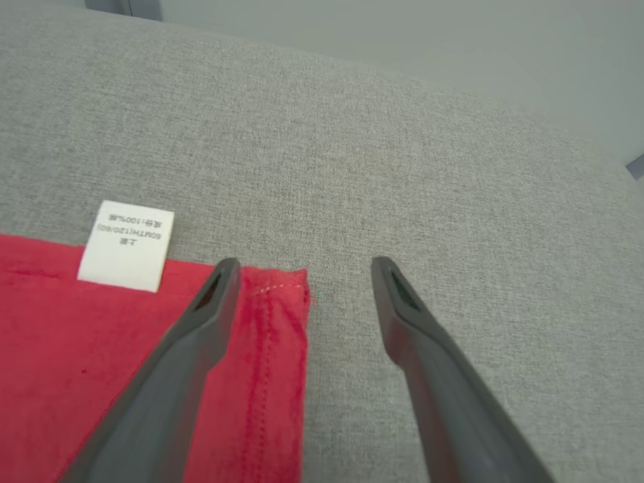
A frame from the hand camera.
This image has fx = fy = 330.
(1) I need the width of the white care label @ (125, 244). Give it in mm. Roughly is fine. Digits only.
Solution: 28
